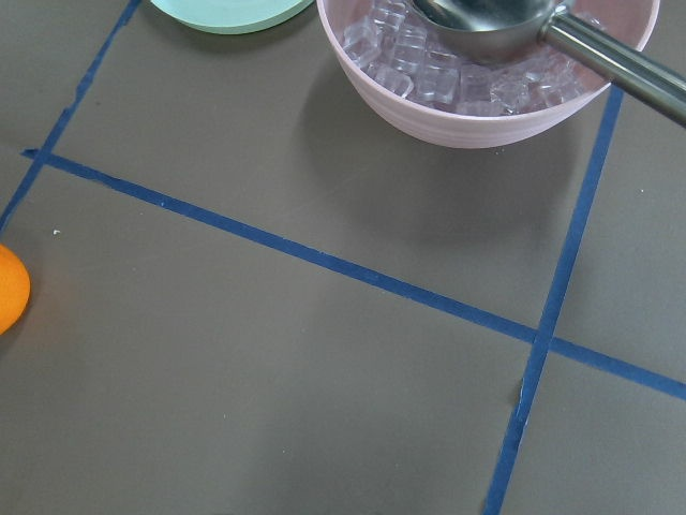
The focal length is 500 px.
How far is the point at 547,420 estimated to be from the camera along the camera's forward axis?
1.033ft

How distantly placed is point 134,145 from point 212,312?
0.499 feet

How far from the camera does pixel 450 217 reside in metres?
0.35

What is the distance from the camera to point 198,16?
40.9 cm

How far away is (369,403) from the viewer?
326mm

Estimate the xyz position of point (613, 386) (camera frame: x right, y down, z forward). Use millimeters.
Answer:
(172, 84, 317)

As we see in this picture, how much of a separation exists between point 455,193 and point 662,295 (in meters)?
0.15

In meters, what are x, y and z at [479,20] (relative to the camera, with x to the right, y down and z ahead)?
(0.076, -0.132, 0.278)

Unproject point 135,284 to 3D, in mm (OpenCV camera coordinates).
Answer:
(-152, 21, 360)

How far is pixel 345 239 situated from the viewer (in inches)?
14.04

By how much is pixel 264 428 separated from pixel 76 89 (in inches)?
12.36

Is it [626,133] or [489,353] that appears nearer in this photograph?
[489,353]

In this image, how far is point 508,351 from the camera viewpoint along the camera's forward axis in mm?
327

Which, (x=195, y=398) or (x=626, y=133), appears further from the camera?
(x=626, y=133)

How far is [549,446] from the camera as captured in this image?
31.1 cm

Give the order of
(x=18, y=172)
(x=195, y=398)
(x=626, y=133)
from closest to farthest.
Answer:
(x=195, y=398) < (x=626, y=133) < (x=18, y=172)

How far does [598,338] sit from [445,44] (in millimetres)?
213

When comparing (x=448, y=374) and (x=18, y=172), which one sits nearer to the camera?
(x=448, y=374)

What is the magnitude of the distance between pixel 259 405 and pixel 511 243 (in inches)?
8.07

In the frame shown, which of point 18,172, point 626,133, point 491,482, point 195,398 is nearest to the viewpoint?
point 491,482

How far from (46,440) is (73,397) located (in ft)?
0.10

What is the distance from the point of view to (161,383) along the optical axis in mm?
340

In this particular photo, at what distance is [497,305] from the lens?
336 millimetres
